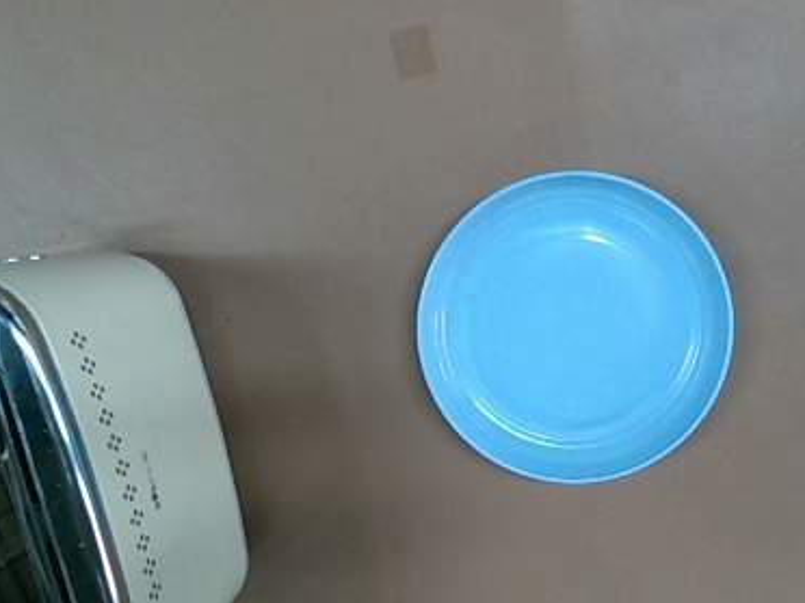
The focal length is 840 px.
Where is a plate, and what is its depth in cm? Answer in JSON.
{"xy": [576, 301], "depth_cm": 54.1}
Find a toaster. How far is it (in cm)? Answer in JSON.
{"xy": [31, 387], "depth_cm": 37.1}
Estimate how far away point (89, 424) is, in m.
0.392
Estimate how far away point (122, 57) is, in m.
0.524
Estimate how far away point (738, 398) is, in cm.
55.9
